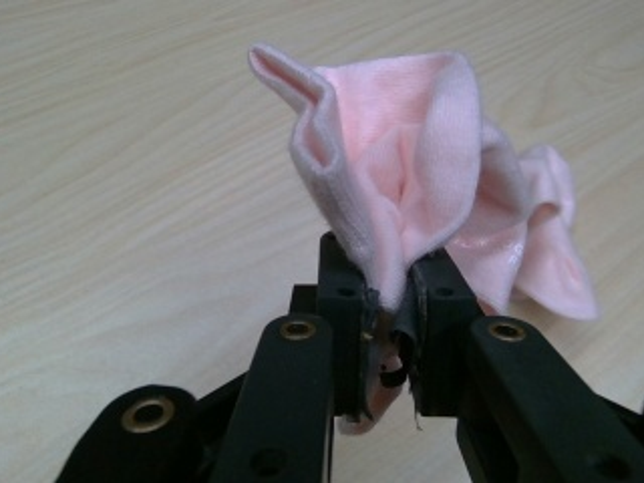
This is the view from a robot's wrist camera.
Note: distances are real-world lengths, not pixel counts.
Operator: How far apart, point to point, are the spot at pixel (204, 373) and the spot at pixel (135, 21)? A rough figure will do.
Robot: around 10 in
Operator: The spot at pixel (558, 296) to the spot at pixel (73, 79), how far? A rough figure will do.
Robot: around 11 in
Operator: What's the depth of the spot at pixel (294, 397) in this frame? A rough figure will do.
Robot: around 2 in
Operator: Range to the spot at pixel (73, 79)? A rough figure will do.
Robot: around 10 in
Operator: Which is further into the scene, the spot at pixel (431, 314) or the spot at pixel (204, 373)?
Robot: the spot at pixel (204, 373)
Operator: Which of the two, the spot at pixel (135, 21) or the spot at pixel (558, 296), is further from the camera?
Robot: the spot at pixel (135, 21)
